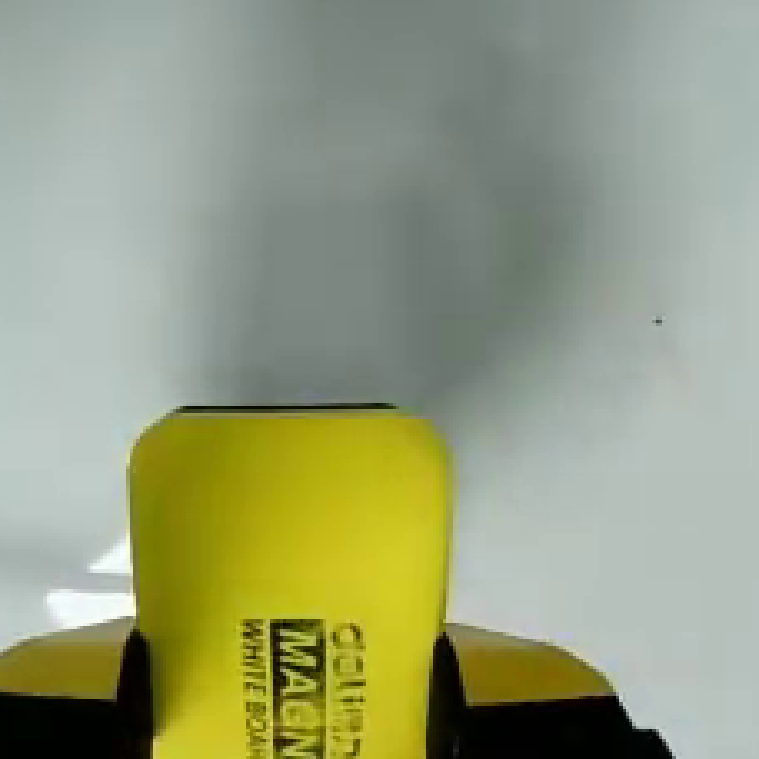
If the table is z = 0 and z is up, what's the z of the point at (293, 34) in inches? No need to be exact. 0 inches
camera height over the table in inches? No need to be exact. 7 inches
